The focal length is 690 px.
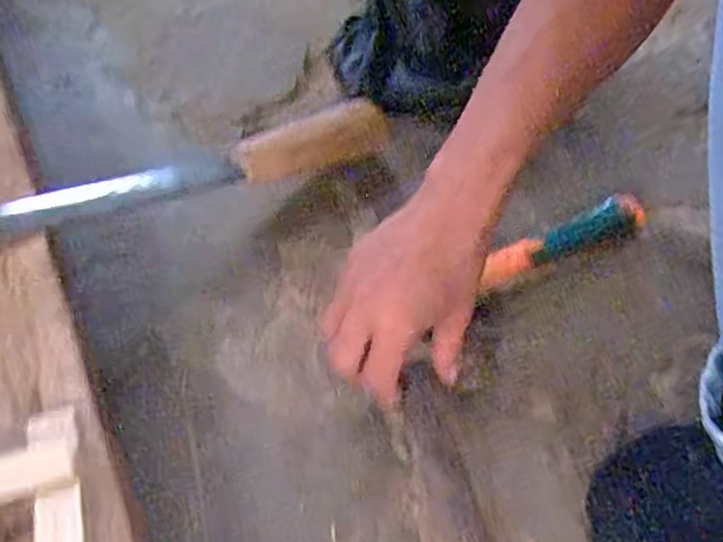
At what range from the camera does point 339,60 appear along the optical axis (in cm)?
65.8

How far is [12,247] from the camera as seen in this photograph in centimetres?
42.6

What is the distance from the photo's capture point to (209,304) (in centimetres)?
47.6

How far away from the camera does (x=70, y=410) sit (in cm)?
36.7

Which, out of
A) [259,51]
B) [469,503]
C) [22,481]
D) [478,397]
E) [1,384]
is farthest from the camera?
[259,51]

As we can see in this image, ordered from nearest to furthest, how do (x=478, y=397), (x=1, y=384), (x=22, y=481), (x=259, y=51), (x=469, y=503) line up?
1. (x=22, y=481)
2. (x=1, y=384)
3. (x=469, y=503)
4. (x=478, y=397)
5. (x=259, y=51)

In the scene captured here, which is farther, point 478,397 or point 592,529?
point 478,397

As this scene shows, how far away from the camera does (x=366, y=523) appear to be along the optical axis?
0.40 metres

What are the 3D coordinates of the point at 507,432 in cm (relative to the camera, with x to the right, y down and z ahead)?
(9.5, 10.5, 44.8)

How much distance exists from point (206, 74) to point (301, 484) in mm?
606

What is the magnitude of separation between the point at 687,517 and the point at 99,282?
1.287 feet

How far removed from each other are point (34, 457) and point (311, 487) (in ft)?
0.51

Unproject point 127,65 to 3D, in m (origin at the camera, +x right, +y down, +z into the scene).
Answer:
(-0.273, -0.240, 0.810)

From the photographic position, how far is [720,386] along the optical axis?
0.37 m

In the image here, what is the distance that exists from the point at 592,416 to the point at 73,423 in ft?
1.04

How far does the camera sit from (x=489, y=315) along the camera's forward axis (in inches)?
19.30

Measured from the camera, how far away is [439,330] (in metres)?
0.42

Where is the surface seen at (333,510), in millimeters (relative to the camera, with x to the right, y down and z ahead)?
(-16, 141, 407)

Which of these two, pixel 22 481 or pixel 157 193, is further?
pixel 157 193

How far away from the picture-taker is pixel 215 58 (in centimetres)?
82.7

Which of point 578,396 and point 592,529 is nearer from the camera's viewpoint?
point 592,529

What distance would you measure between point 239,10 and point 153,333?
44.6 centimetres

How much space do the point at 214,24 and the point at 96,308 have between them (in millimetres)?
454
